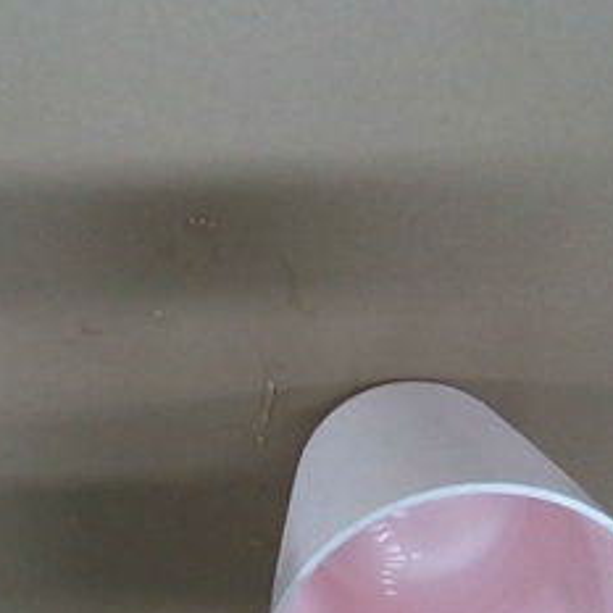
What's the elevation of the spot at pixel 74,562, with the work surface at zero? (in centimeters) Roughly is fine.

It's 0 centimeters up.

